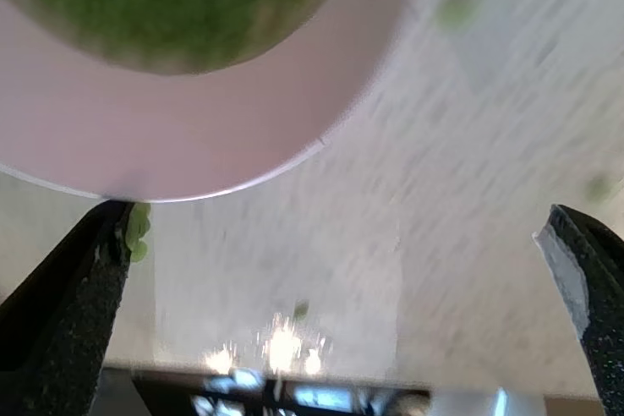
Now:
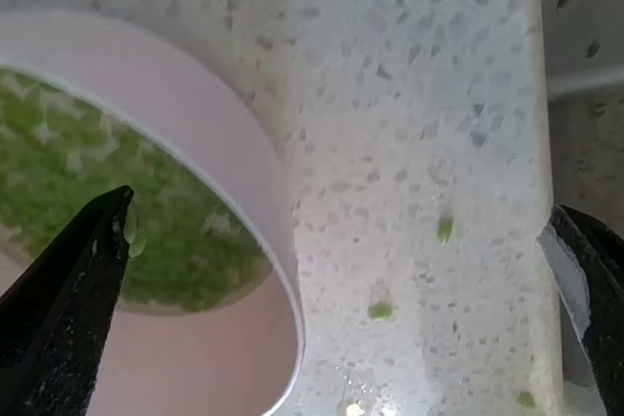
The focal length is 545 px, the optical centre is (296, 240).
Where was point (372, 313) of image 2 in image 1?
[430, 23]
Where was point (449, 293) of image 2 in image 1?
out of view
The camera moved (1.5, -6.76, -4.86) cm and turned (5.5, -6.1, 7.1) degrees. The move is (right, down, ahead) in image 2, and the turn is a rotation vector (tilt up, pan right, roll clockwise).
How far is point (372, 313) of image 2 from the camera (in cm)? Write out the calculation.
In image 1: (430, 23)
Lens distortion: small
With the camera's turn undone = (430, 23) rotated by (-5.5, 6.1, -7.1) degrees = (463, 58)
Shift in y = 58 - 313 = -255 px
Pixels from centre = 58 - 240 = -182 px
Depth = (focal length * move down - pixels from centre * move ahead) / shift = (545 * (-6.76) - (-182) * (-4.86)) / (-255) = (-3684.2 - 884.52) / (-255) = -4568.72 / (-255) = 17.9 cm
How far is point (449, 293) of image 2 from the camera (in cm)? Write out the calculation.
In image 1: out of view, so can't triangulate
Depth ~ 16.7 cm
